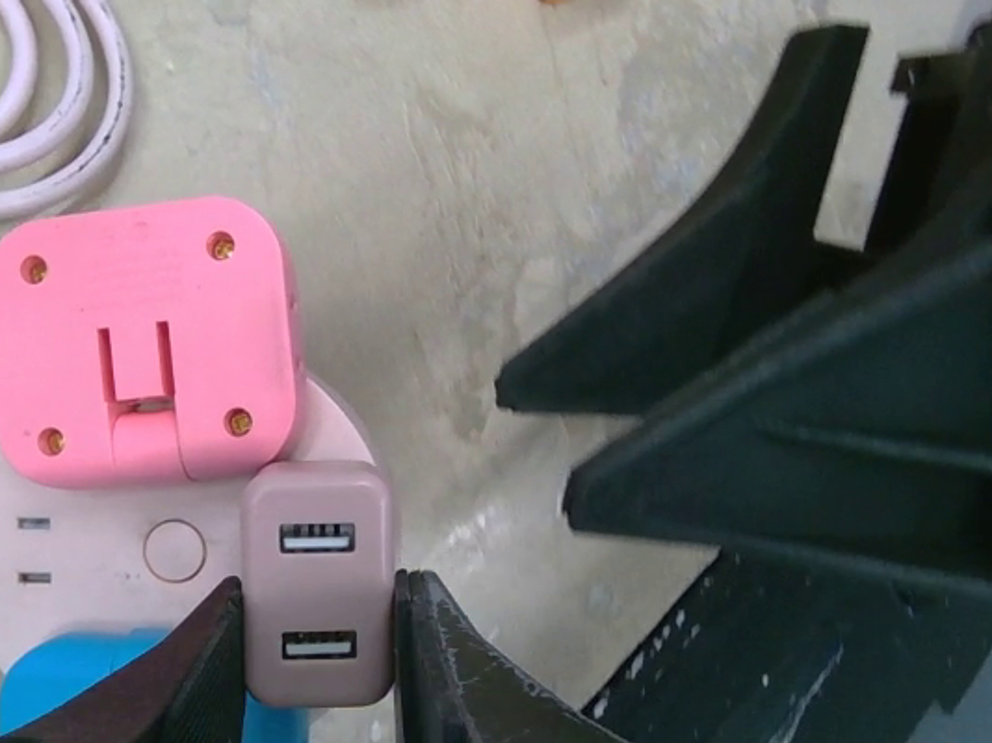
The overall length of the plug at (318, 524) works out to 4.1 centimetres.
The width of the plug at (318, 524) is 2.5 centimetres.
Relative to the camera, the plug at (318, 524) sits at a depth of 13.2 centimetres.
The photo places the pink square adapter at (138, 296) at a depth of 16.1 centimetres.
